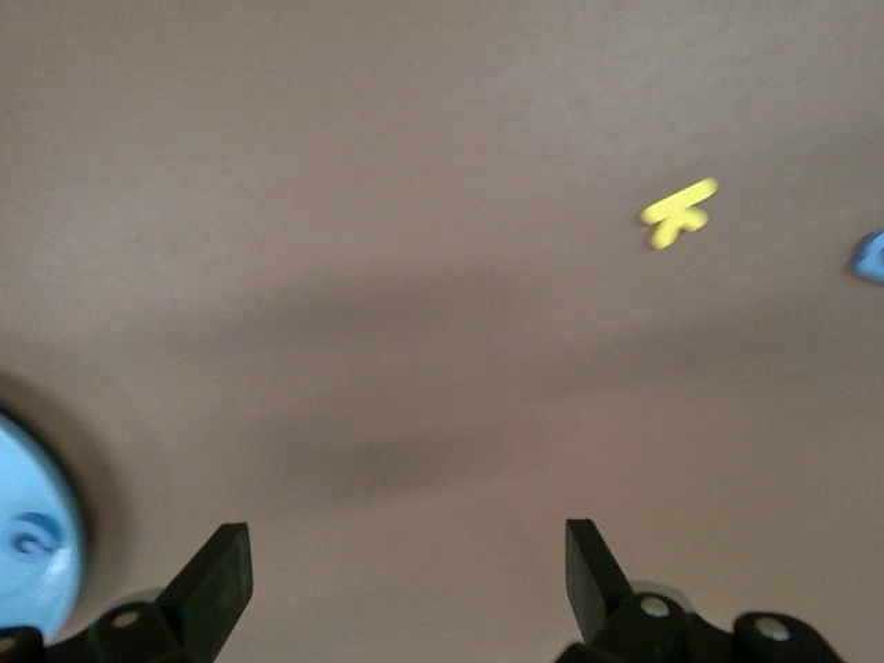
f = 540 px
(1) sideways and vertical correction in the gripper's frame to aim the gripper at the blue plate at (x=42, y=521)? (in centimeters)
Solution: left 23.8 cm, down 7.6 cm
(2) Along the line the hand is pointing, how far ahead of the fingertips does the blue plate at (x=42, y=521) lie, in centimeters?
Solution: ~16.0 cm
